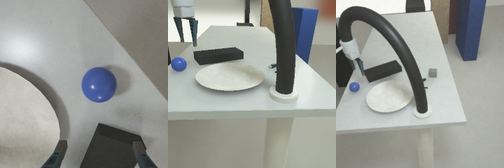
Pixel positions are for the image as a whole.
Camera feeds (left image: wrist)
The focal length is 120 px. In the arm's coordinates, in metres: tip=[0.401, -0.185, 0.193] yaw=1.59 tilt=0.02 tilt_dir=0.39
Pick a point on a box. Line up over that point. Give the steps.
Box: pixel (107, 159)
Where the gripper would land: (99, 106)
Error right in the picture ≈ 0.016 m
Error up in the picture ≈ -0.097 m
Picture right, in the arm's axes = (cos(yaw), sin(yaw)) = (cos(1.59), sin(1.59)) = (-0.019, 1.000)
Picture up, in the arm's axes = (-sin(yaw), cos(yaw)) = (-1.000, -0.019)
Move = error right * picture right + error up * picture up = 0.016 * (-0.019, 1.000) + (-0.097) * (-1.000, -0.019) = (0.097, 0.018) m
Goal = tip + move = (0.401, -0.185) + (0.097, 0.018) = (0.498, -0.167) m
Length of the move = sqrt(0.097^2 + 0.018^2) = 0.099 m
Lined up before moving (within 0.02 m)? 0.099 >= 0.02, so no
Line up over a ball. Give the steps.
Ball: pixel (99, 84)
Where the gripper would land: (99, 106)
Error right in the picture ≈ -0.001 m
Error up in the picture ≈ 0.061 m
Picture right, in the arm's axes = (cos(yaw), sin(yaw)) = (cos(1.59), sin(1.59)) = (-0.019, 1.000)
Picture up, in the arm's axes = (-sin(yaw), cos(yaw)) = (-1.000, -0.019)
Move = error right * picture right + error up * picture up = -0.001 * (-0.019, 1.000) + 0.061 * (-1.000, -0.019) = (-0.061, -0.002) m
Goal = tip + move = (0.401, -0.185) + (-0.061, -0.002) = (0.340, -0.187) m
Length of the move = sqrt((-0.061)^2 + (-0.002)^2) = 0.061 m
Lined up before moving (within 0.02 m)? 0.061 >= 0.02, so no
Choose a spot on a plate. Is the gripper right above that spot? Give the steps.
Plate: pixel (10, 120)
Where the gripper would land: (99, 106)
Error right in the picture ≈ -0.185 m
Error up in the picture ≈ -0.030 m
Picture right, in the arm's axes = (cos(yaw), sin(yaw)) = (cos(1.59), sin(1.59)) = (-0.019, 1.000)
Picture up, in the arm's axes = (-sin(yaw), cos(yaw)) = (-1.000, -0.019)
Move = error right * picture right + error up * picture up = -0.185 * (-0.019, 1.000) + (-0.030) * (-1.000, -0.019) = (0.034, -0.184) m
Goal = tip + move = (0.401, -0.185) + (0.034, -0.184) = (0.435, -0.369) m
Length of the move = sqrt(0.034^2 + (-0.184)^2) = 0.187 m
Lined up (within 0.02 m)? 0.187 >= 0.02, so no
